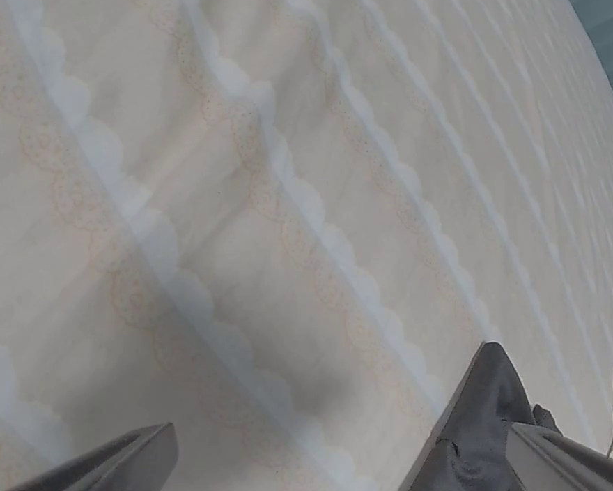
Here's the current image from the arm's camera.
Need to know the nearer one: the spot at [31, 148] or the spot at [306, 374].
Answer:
The spot at [31, 148], by the look of it.
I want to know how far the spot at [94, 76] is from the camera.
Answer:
About 0.14 metres.
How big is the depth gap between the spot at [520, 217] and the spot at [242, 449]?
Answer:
The spot at [520, 217] sits 0.16 metres further back.
